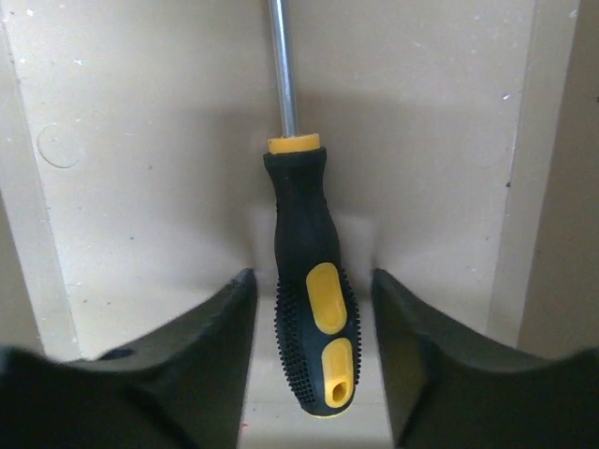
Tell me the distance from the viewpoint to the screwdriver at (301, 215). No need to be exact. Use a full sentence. In camera coordinates, the screwdriver at (301, 215) has a depth of 0.13 metres.
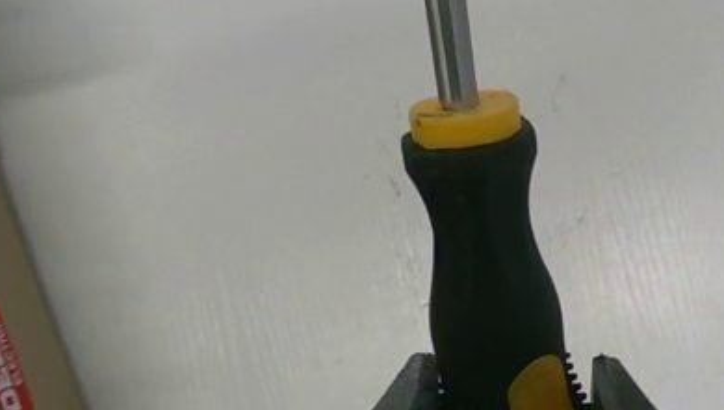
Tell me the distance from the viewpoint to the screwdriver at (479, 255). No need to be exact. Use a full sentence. In camera coordinates, the screwdriver at (479, 255) has a depth of 0.12 metres.
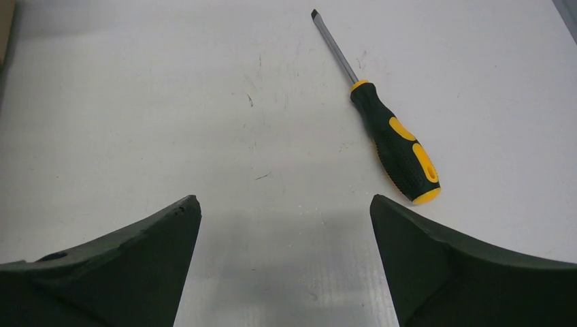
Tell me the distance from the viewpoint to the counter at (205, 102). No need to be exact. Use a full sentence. In camera coordinates, the counter at (205, 102) has a depth of 0.24 metres.
